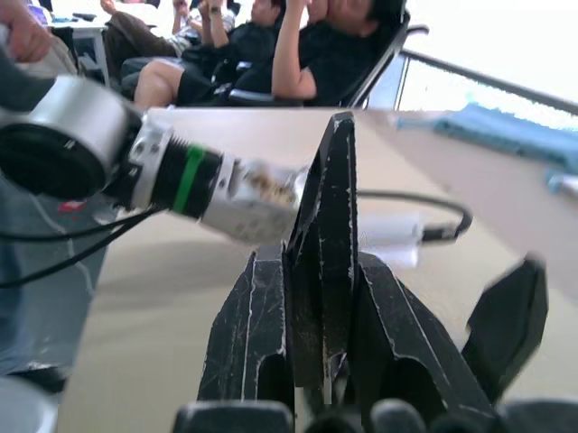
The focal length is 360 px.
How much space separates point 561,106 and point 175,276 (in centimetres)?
94.5

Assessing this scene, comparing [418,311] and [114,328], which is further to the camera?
[114,328]

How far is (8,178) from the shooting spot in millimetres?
223

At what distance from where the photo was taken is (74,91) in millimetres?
221

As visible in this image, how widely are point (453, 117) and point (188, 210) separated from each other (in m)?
0.594

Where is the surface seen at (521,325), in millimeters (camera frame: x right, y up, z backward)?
(81, -38, -124)

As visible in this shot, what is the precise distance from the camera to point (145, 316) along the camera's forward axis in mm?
258

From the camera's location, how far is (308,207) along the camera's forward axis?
0.273ft

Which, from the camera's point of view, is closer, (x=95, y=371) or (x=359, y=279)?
(x=359, y=279)

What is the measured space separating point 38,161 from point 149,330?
5.14 inches

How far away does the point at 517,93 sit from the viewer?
3.003 ft

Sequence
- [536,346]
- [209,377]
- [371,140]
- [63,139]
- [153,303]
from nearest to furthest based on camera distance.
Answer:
[209,377]
[536,346]
[63,139]
[153,303]
[371,140]

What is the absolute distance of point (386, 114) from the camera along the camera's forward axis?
0.736 meters

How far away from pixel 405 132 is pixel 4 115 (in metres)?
0.590

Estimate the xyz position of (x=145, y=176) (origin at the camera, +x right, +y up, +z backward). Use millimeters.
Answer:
(-98, 28, -238)

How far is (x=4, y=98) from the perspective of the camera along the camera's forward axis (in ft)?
0.763

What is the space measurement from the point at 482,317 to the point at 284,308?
11.5 centimetres

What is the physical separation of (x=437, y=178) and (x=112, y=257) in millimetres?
413

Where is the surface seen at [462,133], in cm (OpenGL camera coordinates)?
(30.9, 15.3, -63.4)

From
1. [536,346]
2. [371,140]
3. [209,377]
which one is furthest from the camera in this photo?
[371,140]

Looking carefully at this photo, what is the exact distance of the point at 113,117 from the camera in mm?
230

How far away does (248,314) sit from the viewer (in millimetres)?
64

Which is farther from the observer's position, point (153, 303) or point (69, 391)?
point (153, 303)
